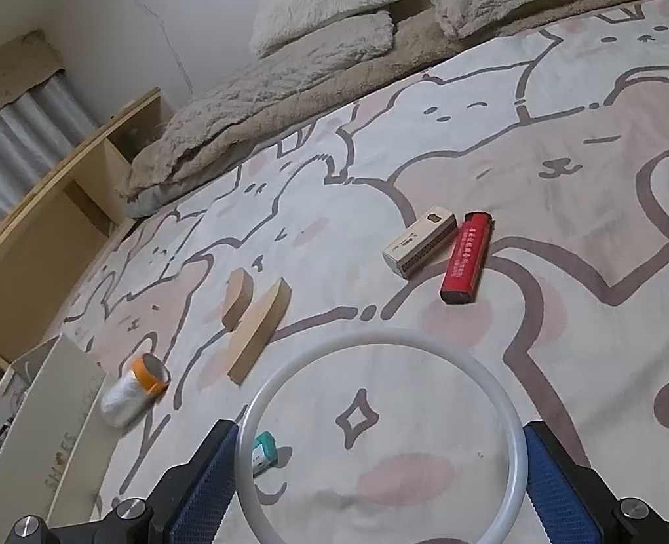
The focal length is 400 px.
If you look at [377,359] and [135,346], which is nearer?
[377,359]

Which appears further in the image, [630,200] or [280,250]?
[280,250]

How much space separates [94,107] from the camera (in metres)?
1.34

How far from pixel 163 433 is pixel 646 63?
0.61 m

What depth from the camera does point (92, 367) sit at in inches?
15.20

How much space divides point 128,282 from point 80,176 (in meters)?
0.69

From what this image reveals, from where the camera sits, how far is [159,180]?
38.04 inches

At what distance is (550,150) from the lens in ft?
0.94

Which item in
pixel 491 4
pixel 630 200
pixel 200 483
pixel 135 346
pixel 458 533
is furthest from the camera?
pixel 491 4

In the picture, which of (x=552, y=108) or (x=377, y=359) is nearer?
(x=377, y=359)

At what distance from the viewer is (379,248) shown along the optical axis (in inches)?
12.62

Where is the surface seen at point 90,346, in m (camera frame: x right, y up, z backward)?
(-0.444, -0.118, -0.626)

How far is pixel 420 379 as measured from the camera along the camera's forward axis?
20.4 centimetres

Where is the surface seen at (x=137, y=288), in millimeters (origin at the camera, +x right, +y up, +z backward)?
(-365, -22, -687)

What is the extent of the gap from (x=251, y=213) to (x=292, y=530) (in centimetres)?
46.8

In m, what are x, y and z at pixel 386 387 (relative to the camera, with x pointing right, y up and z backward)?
(0.028, -0.063, -0.214)

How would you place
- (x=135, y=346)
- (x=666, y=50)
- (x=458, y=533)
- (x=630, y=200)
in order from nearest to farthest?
(x=458, y=533), (x=630, y=200), (x=666, y=50), (x=135, y=346)

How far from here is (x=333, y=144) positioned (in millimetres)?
573

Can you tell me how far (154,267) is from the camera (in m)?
0.72

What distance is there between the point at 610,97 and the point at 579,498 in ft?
1.23

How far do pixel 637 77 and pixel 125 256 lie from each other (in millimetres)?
1018

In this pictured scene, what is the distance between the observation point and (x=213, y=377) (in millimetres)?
333

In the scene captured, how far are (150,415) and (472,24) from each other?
765mm
